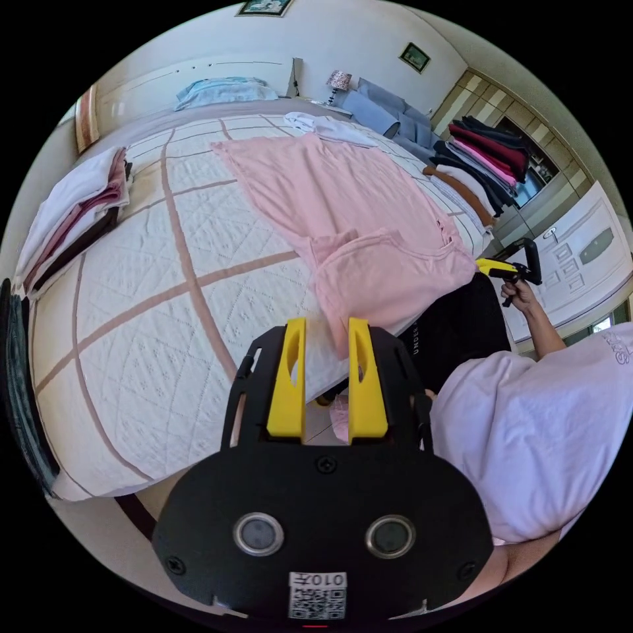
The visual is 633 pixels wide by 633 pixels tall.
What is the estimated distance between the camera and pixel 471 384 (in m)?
0.229

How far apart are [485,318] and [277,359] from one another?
52.9 centimetres

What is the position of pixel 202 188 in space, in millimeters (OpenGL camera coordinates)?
(-181, 209, -206)

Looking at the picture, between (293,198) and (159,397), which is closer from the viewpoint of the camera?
(159,397)

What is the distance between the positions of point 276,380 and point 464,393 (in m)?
0.299

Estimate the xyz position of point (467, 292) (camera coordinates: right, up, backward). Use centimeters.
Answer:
(42.5, 8.9, -42.9)

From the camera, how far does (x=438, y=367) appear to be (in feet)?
1.062

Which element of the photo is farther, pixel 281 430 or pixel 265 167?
pixel 265 167

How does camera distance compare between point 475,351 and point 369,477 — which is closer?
point 369,477

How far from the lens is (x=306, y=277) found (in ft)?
0.658

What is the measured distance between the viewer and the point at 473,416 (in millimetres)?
192

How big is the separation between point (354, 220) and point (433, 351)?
1.025 feet

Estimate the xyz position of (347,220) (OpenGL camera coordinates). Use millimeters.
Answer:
(41, 153, -250)

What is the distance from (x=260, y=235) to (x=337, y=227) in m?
0.107

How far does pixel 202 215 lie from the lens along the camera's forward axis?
0.613 feet

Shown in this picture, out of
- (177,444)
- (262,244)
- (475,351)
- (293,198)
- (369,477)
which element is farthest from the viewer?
(475,351)

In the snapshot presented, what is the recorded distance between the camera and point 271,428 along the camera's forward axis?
0.062 m

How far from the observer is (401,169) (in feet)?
1.531

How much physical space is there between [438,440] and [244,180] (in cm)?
50.8

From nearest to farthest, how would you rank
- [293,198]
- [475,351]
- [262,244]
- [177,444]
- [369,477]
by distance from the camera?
[369,477]
[177,444]
[262,244]
[293,198]
[475,351]

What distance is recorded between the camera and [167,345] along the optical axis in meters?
0.134

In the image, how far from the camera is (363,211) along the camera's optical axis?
27.4 cm
